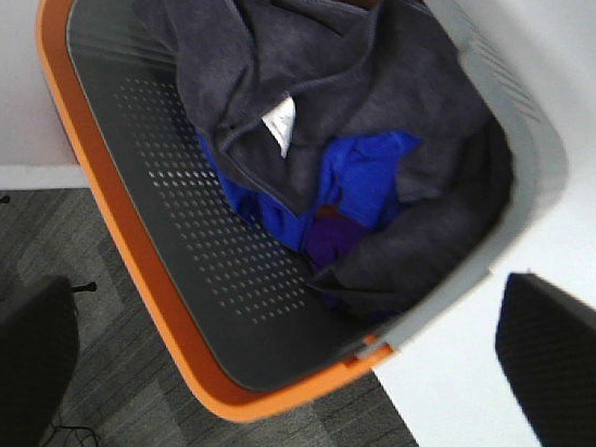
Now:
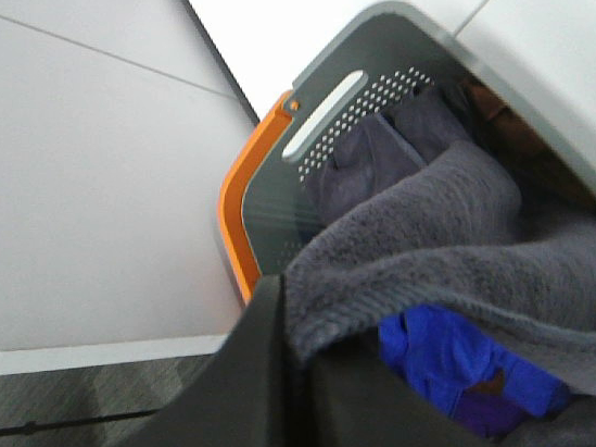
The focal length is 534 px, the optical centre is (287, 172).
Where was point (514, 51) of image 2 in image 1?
out of view
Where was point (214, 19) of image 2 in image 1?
out of view
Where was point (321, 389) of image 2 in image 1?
on the gripper
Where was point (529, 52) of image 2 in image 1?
out of view
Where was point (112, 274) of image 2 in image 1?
out of view
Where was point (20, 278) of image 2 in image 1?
out of view
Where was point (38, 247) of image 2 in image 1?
out of view
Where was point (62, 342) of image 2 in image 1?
out of view
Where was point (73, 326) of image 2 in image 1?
out of view
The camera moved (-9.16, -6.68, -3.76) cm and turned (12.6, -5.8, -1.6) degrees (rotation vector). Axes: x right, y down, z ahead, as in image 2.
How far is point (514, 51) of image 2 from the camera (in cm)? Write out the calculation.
In image 1: out of view, so can't triangulate
Depth ~ 55.5 cm
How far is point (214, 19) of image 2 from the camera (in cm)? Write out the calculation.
In image 1: out of view, so can't triangulate
Depth ~ 89.8 cm
